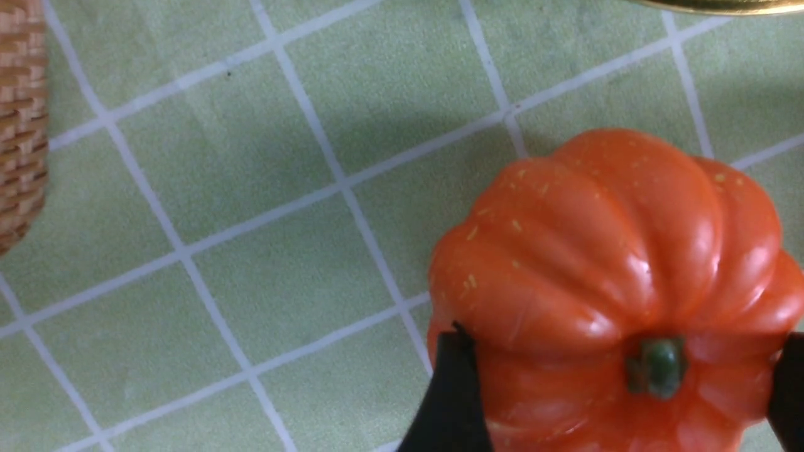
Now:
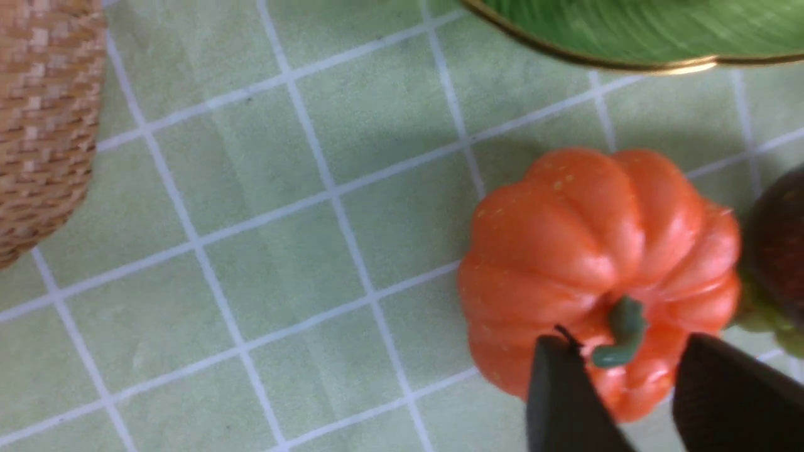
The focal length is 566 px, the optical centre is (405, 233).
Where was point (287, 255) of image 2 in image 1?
[293, 262]
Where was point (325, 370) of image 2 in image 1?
[346, 391]
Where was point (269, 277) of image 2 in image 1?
[273, 289]
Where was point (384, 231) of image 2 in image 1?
[409, 227]
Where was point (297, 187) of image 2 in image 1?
[299, 179]
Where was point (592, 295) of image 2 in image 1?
moved
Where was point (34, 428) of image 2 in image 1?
out of view
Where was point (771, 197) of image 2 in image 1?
out of view
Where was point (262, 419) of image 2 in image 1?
[278, 448]
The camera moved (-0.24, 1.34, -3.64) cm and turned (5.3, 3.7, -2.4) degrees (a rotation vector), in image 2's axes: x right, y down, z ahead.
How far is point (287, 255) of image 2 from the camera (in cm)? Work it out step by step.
In image 1: (293, 262)
Lens distortion: small
Without the rotation = (293, 262) rotated by (-5.3, -3.7, 2.4) degrees = (251, 310)
Shift in y = 310 - 255 = 55 px
Pixels from centre = 310 - 233 = 77 px
Depth = (focal length × move down - pixels from centre × move ahead) / shift = (566 × 1.34 - 77 × (-3.64)) / 55 = (758.44 - (-280.28)) / 55 = 1038.72 / 55 = 18.9 cm
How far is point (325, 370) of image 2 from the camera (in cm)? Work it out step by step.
In image 1: (346, 391)
Lens distortion: small
Without the rotation = (346, 391) rotated by (-5.3, -3.7, 2.4) degrees = (298, 447)
Shift in y = 447 - 370 = 77 px
Pixels from centre = 447 - 233 = 214 px
Depth = (focal length × move down - pixels from centre × move ahead) / shift = (566 × 1.34 - 214 × (-3.64)) / 77 = (758.44 - (-778.96)) / 77 = 1537.4 / 77 = 20.0 cm
